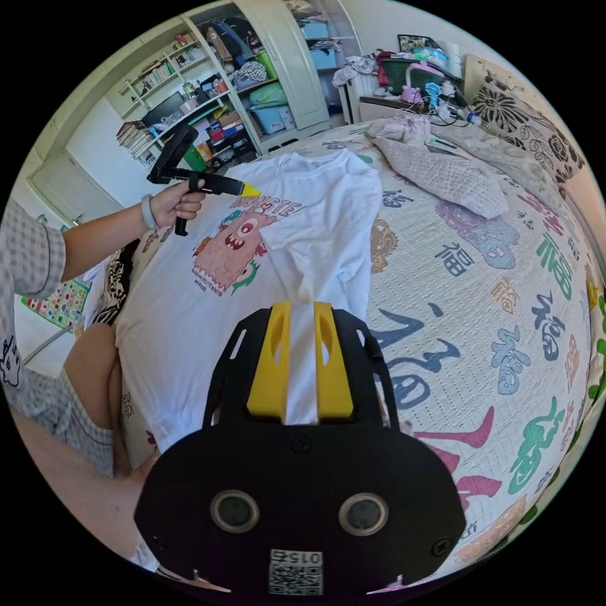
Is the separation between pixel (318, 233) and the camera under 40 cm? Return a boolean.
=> true
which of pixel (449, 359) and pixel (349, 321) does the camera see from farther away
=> pixel (449, 359)
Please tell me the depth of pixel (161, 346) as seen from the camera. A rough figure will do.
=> 24 cm
